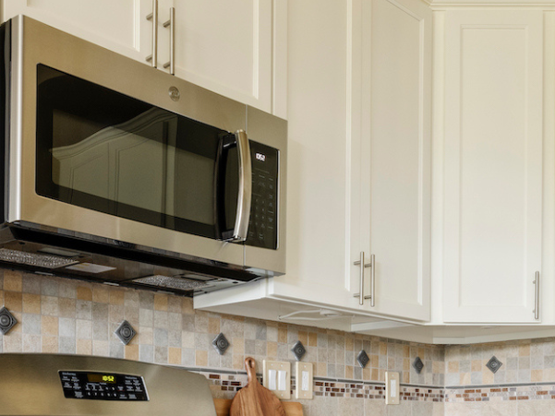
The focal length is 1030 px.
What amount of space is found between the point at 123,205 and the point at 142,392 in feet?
1.50

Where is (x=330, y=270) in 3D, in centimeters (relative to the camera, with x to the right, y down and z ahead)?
(12, 14, 238)

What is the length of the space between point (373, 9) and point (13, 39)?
1147 mm

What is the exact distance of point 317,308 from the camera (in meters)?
2.40

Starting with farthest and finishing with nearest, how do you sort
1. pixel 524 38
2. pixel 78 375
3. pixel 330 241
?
pixel 524 38 > pixel 330 241 > pixel 78 375

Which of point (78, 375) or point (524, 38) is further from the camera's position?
point (524, 38)

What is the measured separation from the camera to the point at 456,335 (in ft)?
9.97

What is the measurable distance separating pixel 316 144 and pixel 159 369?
63cm

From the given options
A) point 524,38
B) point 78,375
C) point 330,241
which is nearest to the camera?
point 78,375

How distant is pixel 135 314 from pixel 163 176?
0.49 meters

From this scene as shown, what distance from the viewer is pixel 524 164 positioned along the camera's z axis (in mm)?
2756

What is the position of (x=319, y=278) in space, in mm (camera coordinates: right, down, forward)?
(95, 159, 2343)

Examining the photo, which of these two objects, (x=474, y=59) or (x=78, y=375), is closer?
(x=78, y=375)

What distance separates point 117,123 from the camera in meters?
1.88

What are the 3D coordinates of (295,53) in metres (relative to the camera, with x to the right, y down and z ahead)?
(0.04, -0.35, 2.38)

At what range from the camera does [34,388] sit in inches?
75.1

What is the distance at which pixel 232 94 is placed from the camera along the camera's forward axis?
219 cm

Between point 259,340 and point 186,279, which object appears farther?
point 259,340

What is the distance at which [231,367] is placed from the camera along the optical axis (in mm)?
2578

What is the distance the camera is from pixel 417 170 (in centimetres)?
269

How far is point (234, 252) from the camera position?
6.87 ft

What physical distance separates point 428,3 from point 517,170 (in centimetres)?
51

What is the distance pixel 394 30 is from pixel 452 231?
1.78ft
